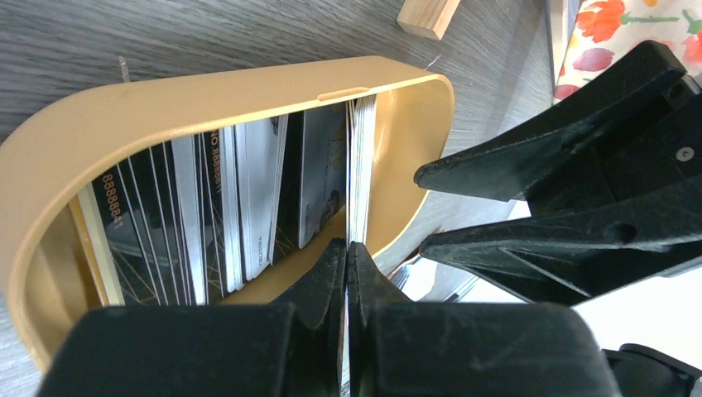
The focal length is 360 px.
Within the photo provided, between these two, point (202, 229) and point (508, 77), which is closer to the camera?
point (202, 229)

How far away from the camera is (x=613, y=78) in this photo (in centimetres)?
15.9

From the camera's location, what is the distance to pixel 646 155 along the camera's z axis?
0.156 metres

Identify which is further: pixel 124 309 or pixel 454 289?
pixel 454 289

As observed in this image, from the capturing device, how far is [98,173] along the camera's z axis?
0.073 m

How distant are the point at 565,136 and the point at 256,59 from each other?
145 mm

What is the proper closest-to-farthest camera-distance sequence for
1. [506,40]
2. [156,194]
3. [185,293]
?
1. [156,194]
2. [185,293]
3. [506,40]

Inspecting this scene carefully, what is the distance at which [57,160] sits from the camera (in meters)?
0.076

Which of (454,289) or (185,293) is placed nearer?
(185,293)

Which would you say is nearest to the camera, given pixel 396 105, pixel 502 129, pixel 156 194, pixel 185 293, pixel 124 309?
pixel 124 309

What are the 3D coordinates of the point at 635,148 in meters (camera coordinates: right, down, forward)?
(0.130, -0.024, 0.161)

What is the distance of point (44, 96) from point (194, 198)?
0.048 metres

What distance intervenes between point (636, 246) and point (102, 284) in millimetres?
183

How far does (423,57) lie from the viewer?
0.227 meters

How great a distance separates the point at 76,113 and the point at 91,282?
1.96 inches

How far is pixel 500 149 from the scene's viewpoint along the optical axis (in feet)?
0.583

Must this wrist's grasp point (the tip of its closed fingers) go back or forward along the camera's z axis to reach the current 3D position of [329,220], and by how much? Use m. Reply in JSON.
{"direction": "forward", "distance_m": 0.061}

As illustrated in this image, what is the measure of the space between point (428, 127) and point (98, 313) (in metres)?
0.189

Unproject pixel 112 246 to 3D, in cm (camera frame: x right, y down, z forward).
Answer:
(-7.1, 1.4, 10.6)

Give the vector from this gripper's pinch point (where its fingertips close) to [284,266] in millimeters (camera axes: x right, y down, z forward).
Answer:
(-32, 16, 35)

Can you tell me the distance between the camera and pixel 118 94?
0.095 m

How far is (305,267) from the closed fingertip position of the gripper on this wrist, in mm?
50

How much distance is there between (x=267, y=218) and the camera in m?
0.160

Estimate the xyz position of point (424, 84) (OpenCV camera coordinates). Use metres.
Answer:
(0.038, -0.060, 0.183)

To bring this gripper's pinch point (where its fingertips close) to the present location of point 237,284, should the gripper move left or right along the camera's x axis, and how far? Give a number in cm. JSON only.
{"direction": "left", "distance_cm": 4.9}

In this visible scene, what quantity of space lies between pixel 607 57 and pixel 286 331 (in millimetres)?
359

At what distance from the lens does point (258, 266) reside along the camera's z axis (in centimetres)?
17.0
